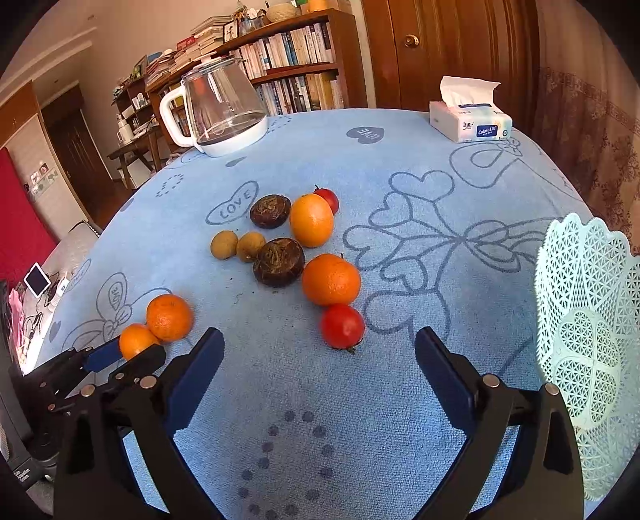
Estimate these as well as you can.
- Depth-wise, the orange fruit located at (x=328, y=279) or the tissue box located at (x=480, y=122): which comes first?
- The orange fruit.
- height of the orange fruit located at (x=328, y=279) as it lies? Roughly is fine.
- 30mm.
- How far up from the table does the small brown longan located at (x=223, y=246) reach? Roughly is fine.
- 19mm.
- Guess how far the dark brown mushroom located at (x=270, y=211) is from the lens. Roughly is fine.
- 231mm.
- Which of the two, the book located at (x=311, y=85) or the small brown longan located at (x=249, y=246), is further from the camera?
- The book.
